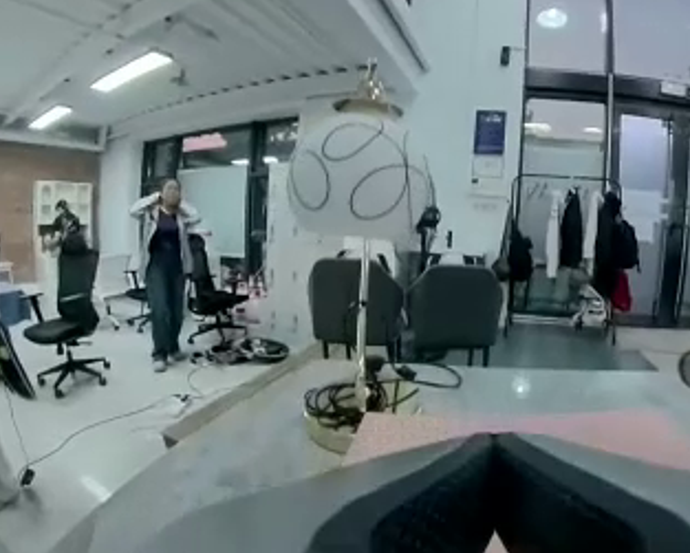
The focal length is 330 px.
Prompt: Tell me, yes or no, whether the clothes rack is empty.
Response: No, there are clothes hanging on the rack.

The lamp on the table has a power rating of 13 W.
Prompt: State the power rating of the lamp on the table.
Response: The lamp's power rating is 13 W.

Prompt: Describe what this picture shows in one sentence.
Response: A wide-angle view across a table in a bright office shows a lamp with cables around its base, two dark chairs, a clothes rack by the glass doors, and a person standing with raised arms among office chairs.

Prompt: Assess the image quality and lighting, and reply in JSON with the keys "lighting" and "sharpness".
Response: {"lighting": "bright indoor lighting", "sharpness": "soft and slightly blurry"}

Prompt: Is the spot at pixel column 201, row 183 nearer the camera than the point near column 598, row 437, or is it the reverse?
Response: the point near column 598, row 437

